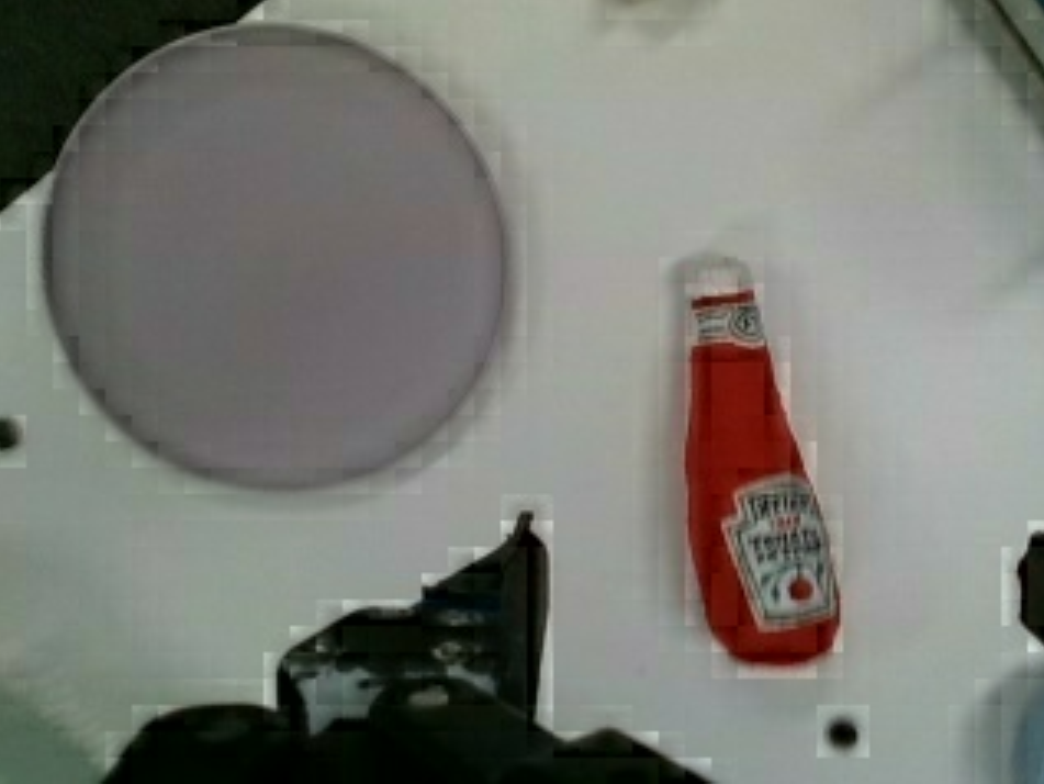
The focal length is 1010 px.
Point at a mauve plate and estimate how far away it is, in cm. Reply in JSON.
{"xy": [271, 255], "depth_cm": 51.2}
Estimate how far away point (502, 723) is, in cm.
9.8
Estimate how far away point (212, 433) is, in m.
0.515
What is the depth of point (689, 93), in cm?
53.0
